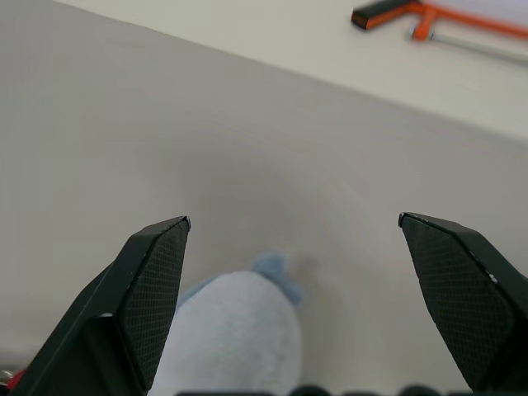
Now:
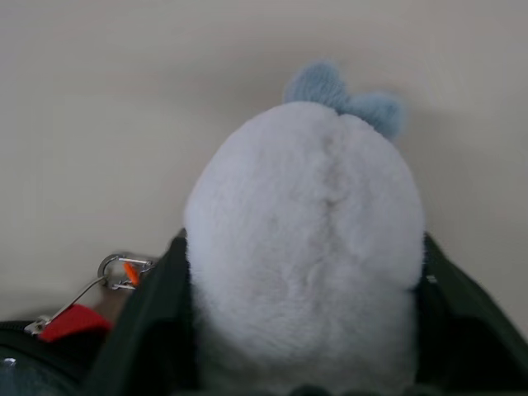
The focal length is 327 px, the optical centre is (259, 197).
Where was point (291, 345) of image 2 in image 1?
out of view
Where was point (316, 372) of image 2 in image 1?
out of view
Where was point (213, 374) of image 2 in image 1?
out of view
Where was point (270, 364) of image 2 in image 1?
out of view
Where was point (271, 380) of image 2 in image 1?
out of view
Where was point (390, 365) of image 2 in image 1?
out of view
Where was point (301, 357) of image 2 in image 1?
out of view
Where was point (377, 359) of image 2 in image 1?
out of view
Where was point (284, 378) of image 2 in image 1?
out of view
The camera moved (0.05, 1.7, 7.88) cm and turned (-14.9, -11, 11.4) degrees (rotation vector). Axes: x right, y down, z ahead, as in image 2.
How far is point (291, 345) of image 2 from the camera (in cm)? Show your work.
Match in image 1: out of view, so can't triangulate
Depth: about 6.2 cm
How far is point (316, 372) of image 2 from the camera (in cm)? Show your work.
Match in image 1: out of view, so can't triangulate
Depth: about 6.3 cm
